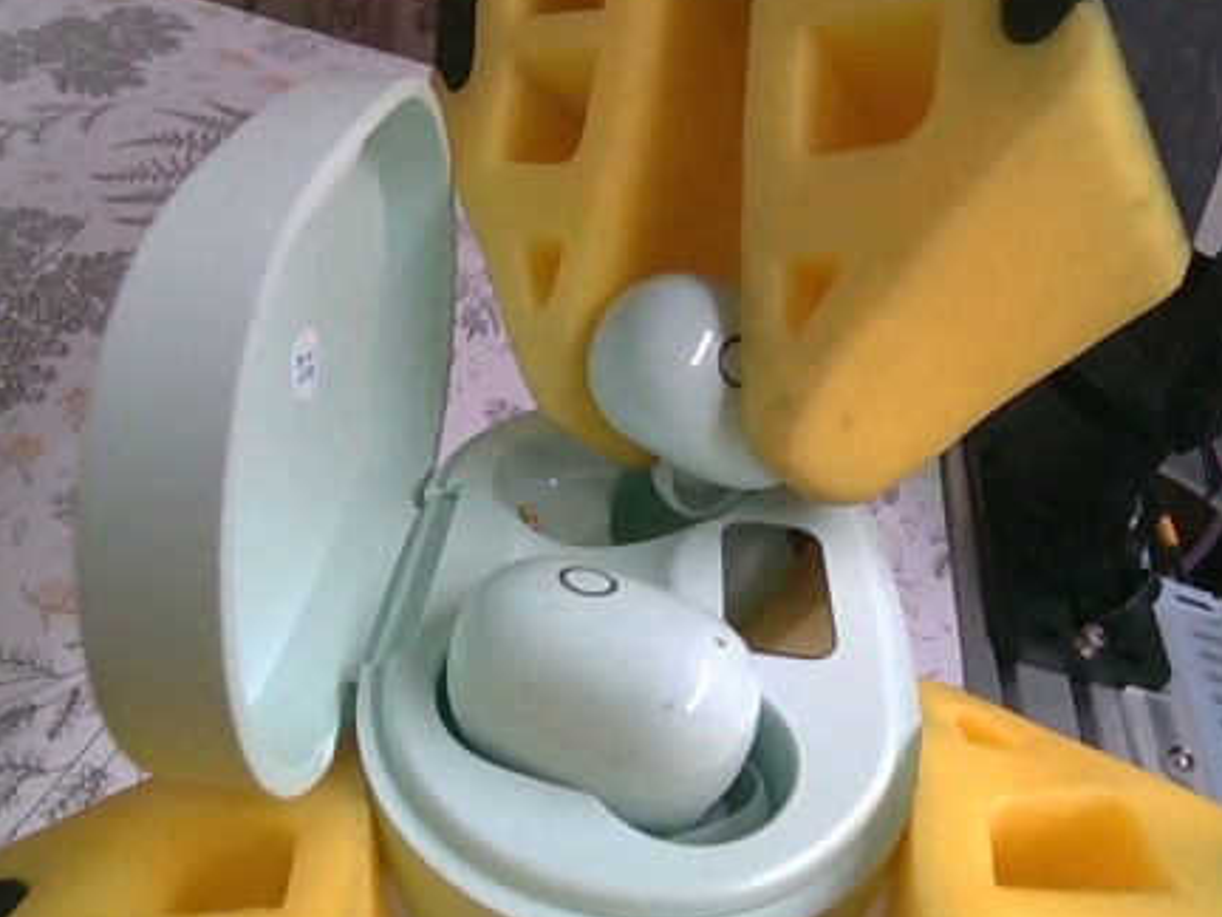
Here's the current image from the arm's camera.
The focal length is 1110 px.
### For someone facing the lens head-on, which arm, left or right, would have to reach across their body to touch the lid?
left

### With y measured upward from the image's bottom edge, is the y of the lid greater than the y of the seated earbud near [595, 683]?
yes

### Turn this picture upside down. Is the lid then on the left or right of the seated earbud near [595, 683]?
right

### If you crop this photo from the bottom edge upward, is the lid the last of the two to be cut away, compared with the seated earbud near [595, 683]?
yes

